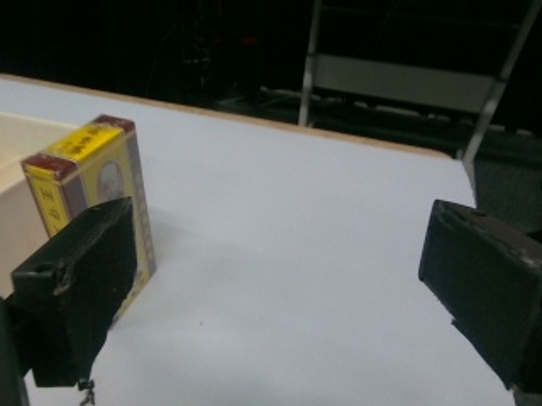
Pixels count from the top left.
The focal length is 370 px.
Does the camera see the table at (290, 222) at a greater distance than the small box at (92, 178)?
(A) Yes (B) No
(A)
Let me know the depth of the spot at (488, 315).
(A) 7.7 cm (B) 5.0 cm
(A)
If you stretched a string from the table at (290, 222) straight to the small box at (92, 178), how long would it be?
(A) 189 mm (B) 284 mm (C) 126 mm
(A)
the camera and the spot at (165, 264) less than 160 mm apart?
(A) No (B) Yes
(A)
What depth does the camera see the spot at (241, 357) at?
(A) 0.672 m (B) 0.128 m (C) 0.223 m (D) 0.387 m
(C)
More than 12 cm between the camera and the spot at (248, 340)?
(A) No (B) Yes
(B)
